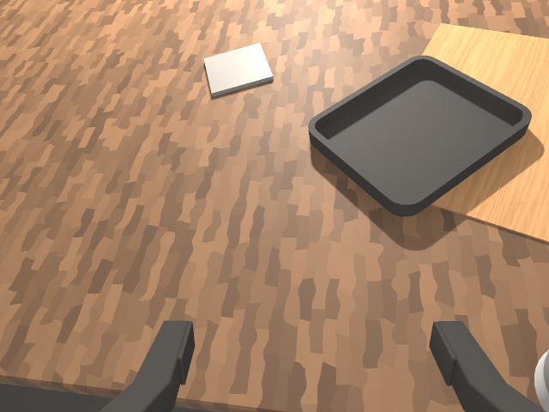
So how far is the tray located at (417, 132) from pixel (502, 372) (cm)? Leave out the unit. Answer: 23.2
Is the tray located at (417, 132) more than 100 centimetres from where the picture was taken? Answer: no
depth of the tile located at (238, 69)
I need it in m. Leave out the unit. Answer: 0.538
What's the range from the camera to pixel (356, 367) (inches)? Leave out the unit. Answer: 12.1
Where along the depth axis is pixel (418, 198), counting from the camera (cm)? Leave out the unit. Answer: 36.2
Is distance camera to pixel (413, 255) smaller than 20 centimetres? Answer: no
